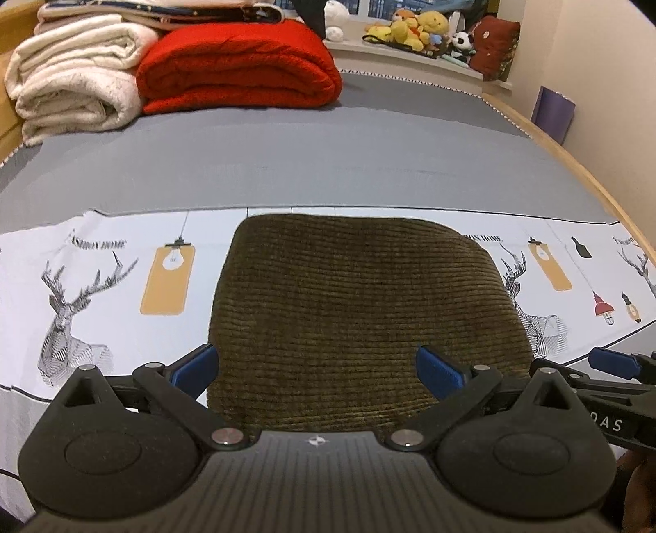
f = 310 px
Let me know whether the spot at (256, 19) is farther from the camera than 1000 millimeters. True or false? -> False
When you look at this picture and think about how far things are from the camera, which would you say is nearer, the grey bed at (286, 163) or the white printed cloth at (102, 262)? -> The white printed cloth, I think.
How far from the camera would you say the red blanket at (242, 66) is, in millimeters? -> Depth: 634 millimeters.
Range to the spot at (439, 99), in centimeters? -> Close to 101.5 centimeters.
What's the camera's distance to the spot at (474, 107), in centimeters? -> About 104.5 centimeters from the camera.
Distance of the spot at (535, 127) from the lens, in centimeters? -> The spot at (535, 127) sits about 93.1 centimeters away.
